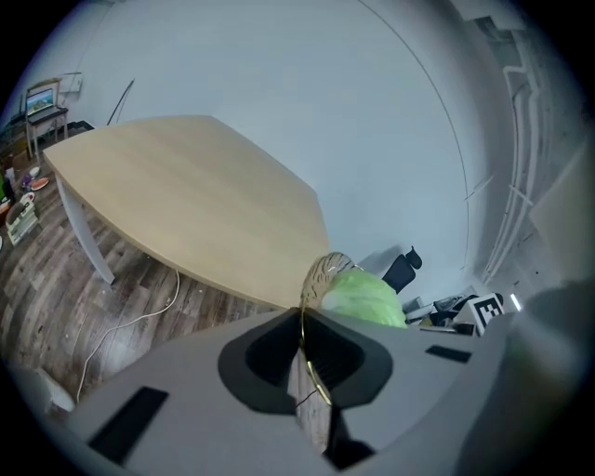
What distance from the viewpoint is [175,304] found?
59.8 centimetres

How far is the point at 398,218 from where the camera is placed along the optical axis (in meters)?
1.316

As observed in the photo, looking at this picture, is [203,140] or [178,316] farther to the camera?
[178,316]

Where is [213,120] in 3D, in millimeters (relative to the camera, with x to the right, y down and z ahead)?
(-549, -762, 663)

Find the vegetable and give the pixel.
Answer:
(365,297)

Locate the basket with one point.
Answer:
(322, 274)

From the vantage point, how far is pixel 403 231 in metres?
1.432

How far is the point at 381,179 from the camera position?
3.485 ft

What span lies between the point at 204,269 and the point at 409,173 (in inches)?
60.73

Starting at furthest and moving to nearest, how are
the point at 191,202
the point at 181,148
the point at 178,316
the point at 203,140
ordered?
the point at 178,316 > the point at 203,140 > the point at 181,148 > the point at 191,202

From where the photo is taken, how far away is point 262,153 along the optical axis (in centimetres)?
83.7

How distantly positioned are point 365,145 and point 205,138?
1.040 m

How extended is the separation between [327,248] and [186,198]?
53.5cm

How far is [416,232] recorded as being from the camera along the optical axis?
4.771 ft

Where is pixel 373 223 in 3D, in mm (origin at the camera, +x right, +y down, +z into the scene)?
(779, -152, 1358)

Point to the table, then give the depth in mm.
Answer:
(186, 204), 261 mm

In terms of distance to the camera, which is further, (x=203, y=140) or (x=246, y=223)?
(x=203, y=140)

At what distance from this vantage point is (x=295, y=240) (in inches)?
18.80

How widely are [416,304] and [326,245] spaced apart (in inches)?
160.26

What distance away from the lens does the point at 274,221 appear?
46.1cm
